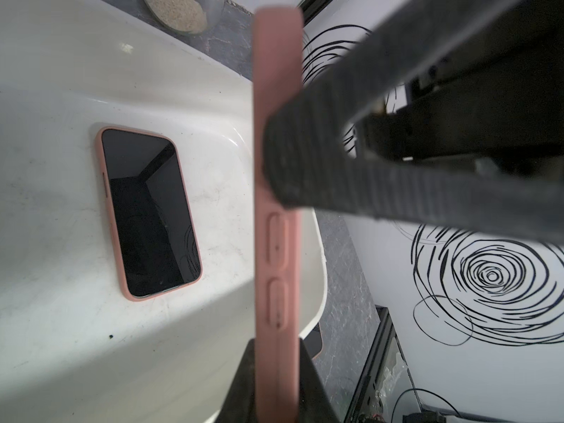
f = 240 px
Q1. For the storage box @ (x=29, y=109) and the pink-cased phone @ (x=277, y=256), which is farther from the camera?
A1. I'd go with the storage box.

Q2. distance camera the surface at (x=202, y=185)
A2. It's 28.2 cm away.

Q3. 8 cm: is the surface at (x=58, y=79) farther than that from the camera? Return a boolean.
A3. True

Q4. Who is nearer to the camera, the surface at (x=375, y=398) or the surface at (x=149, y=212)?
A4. The surface at (x=149, y=212).

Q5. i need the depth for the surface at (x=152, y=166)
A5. Close to 23.2 cm.

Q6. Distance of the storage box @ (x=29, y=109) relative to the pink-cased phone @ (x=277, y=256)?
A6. Close to 24.5 cm.

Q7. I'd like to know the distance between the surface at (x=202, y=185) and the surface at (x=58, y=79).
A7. Roughly 14.6 cm.

